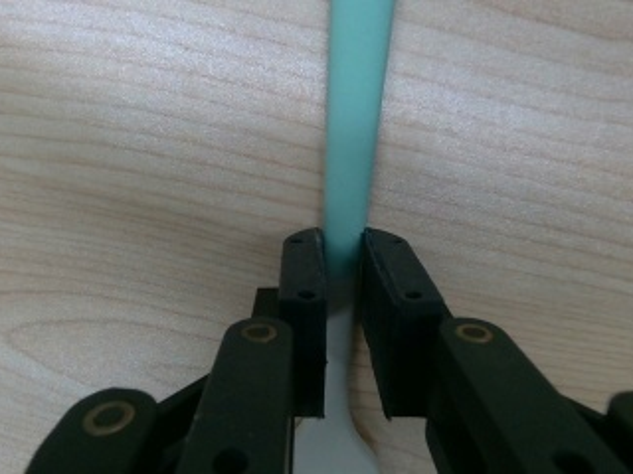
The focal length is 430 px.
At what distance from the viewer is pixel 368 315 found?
3.45 inches

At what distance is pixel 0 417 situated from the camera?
0.12 meters

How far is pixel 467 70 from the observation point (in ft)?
0.33

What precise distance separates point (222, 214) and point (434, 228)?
0.174ft

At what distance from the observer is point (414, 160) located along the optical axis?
10.6 centimetres

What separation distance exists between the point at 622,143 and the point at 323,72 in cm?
7.4

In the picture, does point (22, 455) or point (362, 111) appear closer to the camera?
point (362, 111)

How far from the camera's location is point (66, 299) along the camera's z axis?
0.365ft

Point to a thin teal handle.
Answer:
[357,119]

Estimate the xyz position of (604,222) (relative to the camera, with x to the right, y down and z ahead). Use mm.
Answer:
(72, -4, 108)

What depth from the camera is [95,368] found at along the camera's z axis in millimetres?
115

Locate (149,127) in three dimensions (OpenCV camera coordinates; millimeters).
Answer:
(-41, -27, 104)

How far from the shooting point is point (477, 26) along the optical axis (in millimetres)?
100

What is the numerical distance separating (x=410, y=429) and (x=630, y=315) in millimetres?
65

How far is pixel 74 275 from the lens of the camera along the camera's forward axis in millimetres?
110
